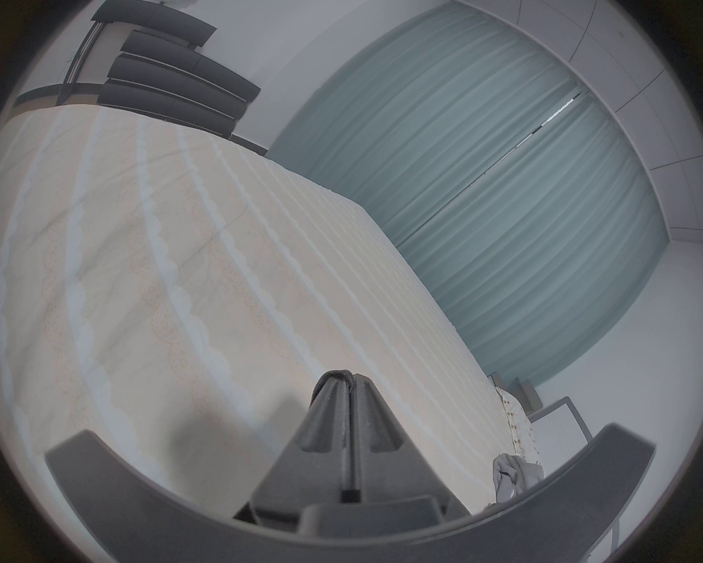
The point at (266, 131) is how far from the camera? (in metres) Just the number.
1.486

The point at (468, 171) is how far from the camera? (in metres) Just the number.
1.063

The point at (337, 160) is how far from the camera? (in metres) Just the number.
1.424

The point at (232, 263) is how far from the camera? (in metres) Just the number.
0.174

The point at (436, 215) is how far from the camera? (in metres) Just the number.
1.215

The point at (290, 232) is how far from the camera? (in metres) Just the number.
0.298

